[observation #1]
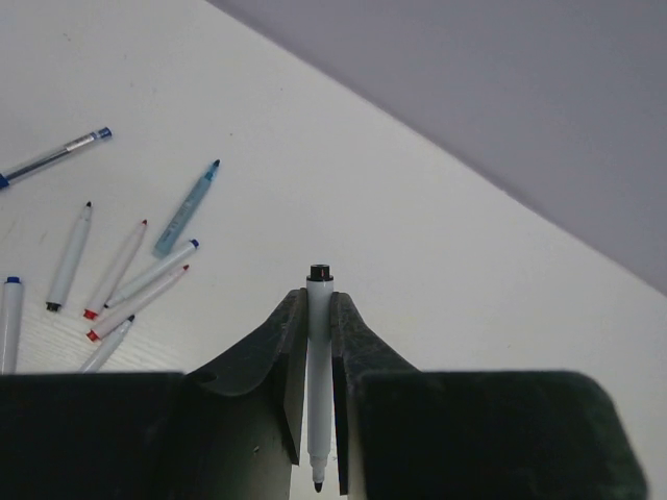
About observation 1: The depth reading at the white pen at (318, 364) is 13.7 cm.
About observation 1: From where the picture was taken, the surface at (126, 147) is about 34.4 cm away.
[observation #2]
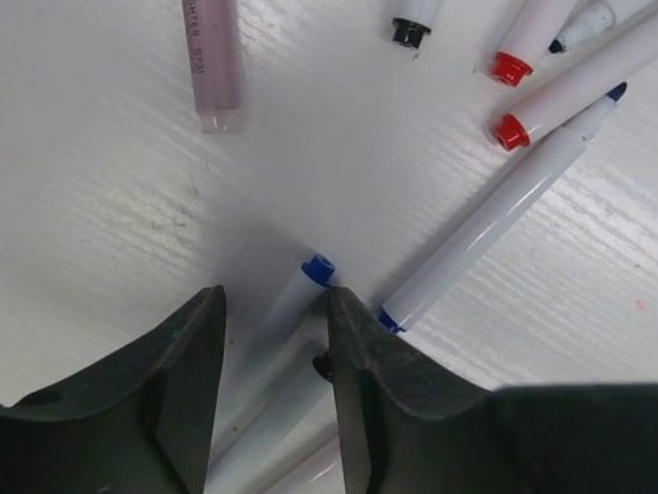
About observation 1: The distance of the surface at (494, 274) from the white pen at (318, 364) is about 37.9 cm.
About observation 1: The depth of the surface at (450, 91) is 40.7 cm.
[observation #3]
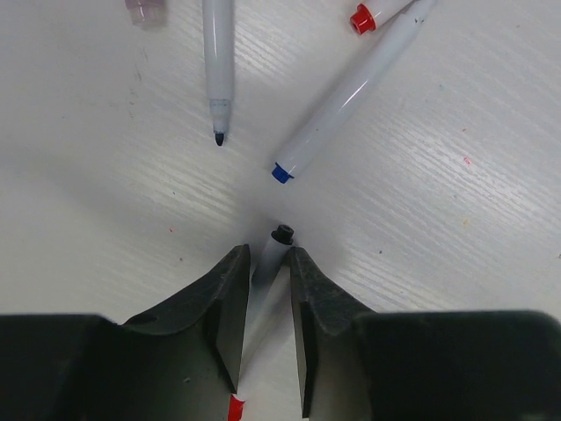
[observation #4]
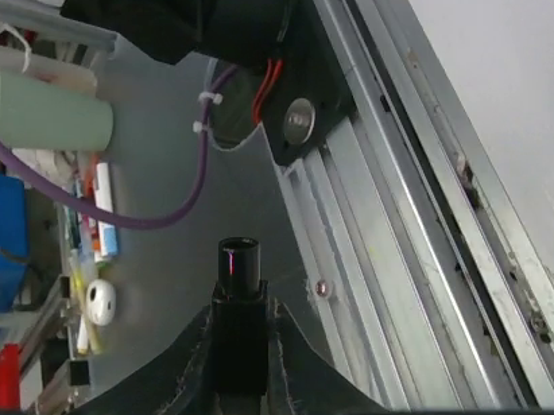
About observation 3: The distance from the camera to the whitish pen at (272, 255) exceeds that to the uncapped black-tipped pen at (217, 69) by 2.0 cm.
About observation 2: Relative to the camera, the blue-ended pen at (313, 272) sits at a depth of 14.5 cm.
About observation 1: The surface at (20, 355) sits 27.3 cm from the camera.
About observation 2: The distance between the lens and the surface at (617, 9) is 12.5 cm.
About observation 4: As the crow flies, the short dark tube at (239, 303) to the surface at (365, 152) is 18.6 cm.
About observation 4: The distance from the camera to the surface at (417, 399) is 25.0 cm.
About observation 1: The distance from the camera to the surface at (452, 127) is 44.5 cm.
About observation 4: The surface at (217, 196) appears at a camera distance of 42.3 cm.
